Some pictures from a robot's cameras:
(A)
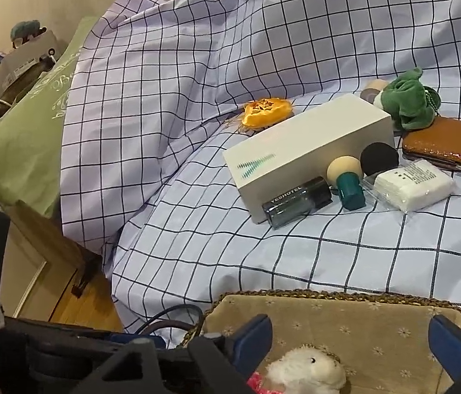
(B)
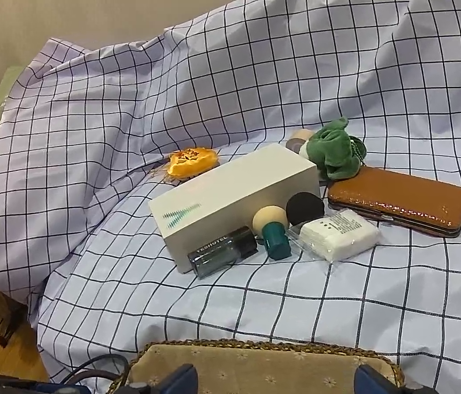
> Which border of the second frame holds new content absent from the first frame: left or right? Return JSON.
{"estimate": "right"}
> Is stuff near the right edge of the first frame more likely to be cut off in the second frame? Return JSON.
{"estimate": "no"}
